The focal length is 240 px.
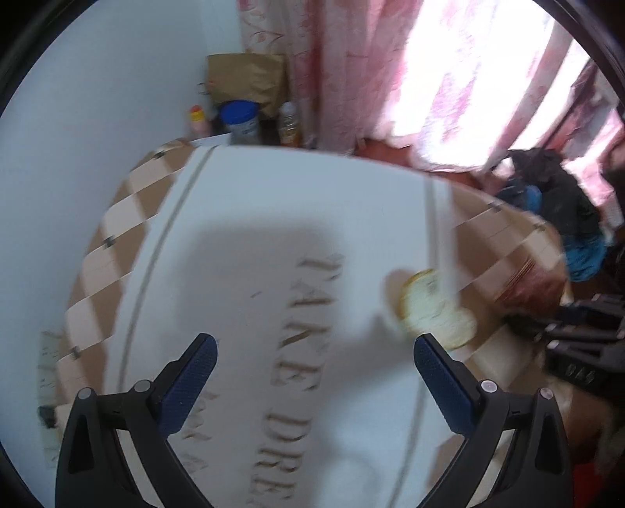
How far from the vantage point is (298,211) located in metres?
0.22

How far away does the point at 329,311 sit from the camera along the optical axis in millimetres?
184

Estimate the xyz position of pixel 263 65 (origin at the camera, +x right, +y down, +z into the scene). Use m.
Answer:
(-0.174, -0.688, 0.599)

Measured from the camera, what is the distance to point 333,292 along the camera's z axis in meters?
0.19

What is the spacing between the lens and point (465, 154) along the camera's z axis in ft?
2.35

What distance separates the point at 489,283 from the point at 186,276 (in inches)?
11.42

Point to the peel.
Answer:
(436, 310)

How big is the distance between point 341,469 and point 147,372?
7.12 inches

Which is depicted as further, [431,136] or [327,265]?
[431,136]

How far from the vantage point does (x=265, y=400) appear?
0.512 feet

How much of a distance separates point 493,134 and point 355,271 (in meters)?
0.88

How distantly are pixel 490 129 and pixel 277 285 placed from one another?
0.91m

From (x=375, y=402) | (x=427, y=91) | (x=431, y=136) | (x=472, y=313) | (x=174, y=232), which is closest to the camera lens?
(x=375, y=402)

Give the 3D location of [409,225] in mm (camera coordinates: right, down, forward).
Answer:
(93, -39, 216)

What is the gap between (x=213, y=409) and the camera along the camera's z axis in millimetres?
151

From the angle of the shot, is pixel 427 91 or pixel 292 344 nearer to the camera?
pixel 292 344

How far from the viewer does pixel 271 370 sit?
0.17 metres

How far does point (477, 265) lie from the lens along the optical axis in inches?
7.82
